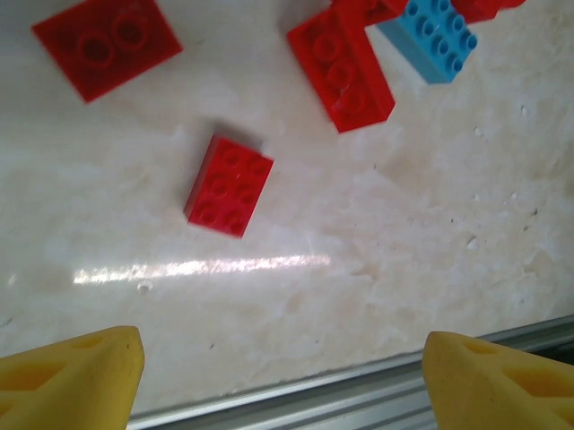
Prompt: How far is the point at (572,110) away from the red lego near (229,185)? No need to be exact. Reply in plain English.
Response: Straight-line distance, the point at (572,110) to the red lego near (229,185): 32 cm.

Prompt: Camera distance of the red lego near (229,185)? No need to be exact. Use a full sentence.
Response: The estimated depth of the red lego near (229,185) from the camera is 18 cm.

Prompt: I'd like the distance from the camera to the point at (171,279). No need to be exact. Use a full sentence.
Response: The camera's distance to the point at (171,279) comes out to 21 cm.

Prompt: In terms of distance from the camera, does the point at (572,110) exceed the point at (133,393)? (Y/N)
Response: Y

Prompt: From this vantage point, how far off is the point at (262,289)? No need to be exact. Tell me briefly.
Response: The depth at the point at (262,289) is 23 cm.

